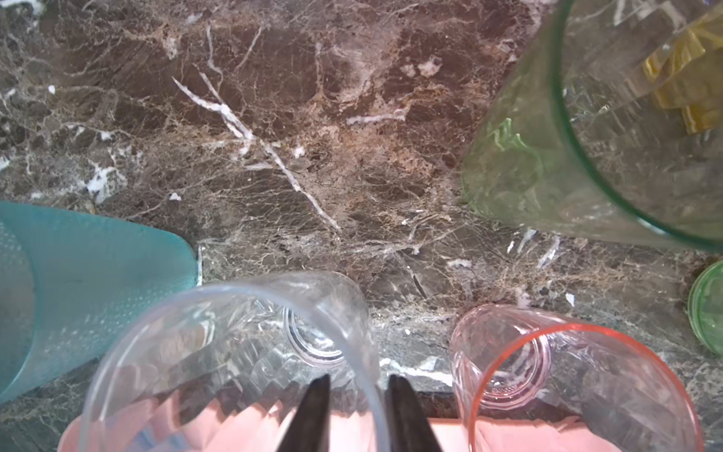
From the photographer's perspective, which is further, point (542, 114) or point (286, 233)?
point (286, 233)

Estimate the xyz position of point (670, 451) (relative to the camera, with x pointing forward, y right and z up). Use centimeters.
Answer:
(12.1, 12.2, -8.3)

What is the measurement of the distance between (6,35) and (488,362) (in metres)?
0.41

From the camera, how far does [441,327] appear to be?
21.0 cm

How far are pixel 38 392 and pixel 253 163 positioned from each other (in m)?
0.24

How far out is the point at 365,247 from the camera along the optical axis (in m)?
0.21

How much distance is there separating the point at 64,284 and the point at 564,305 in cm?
27.1

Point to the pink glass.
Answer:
[581,386]

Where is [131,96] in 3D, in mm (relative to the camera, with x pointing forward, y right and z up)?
(232, -181, 96)

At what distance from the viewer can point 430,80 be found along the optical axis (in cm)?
21.5

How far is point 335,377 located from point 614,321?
186mm

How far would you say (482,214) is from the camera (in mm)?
207

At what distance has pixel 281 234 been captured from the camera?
0.22m

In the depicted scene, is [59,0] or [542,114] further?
[59,0]

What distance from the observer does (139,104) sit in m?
0.23

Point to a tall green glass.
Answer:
[627,130]

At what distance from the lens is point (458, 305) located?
8.25 inches

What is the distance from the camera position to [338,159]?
0.22m

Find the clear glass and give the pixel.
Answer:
(228, 362)

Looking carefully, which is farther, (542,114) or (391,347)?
(391,347)
